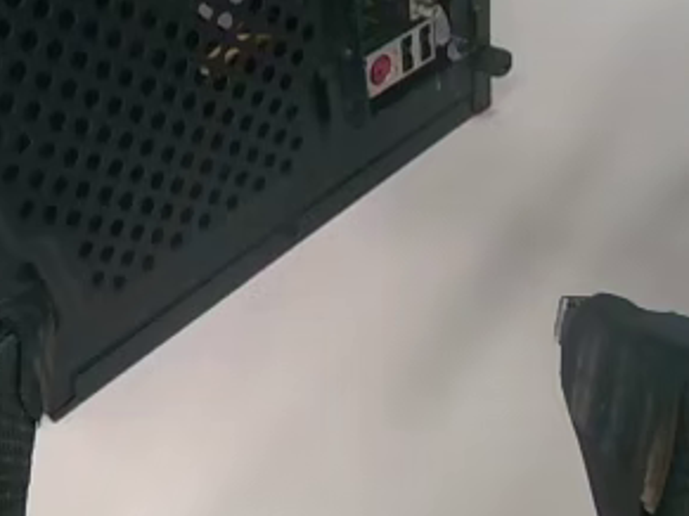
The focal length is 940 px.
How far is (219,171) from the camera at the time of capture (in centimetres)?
26.0

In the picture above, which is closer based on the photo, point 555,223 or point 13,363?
point 13,363

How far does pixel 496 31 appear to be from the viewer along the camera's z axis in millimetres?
365

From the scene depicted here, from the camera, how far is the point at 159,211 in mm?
247

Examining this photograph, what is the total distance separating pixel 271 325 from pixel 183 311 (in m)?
0.026

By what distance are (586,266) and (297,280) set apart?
3.26 inches

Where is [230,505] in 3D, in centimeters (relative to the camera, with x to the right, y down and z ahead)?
(-2.8, 6.1, 22.8)

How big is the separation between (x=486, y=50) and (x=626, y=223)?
7.5 centimetres

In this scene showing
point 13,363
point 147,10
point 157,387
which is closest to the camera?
point 13,363

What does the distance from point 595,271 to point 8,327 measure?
8.35 inches

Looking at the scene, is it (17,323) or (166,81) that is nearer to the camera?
(17,323)

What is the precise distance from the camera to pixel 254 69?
251mm

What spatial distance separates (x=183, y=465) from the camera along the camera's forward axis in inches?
9.40

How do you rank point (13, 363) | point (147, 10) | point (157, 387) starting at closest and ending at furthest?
point (13, 363) < point (147, 10) < point (157, 387)

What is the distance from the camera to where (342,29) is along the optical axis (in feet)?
0.879

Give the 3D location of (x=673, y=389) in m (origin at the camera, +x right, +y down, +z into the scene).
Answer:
(0.027, 0.011, 0.081)

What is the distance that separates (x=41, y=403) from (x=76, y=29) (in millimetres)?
132

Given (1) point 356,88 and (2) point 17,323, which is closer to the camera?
(2) point 17,323

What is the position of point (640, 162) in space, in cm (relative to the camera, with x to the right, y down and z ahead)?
(9.2, -3.0, 30.4)

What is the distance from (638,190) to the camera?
11.60 inches

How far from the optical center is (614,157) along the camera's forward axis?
307 mm

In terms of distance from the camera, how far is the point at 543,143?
316 mm

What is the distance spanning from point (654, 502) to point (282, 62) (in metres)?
0.193
